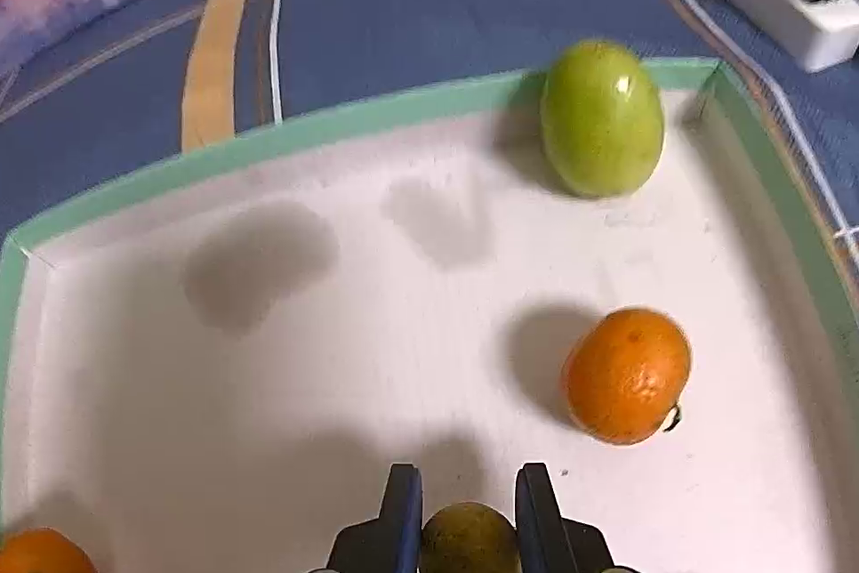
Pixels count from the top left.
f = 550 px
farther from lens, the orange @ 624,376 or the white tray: The white tray.
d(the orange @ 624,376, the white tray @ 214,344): 13 cm.
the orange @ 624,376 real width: 3 cm.
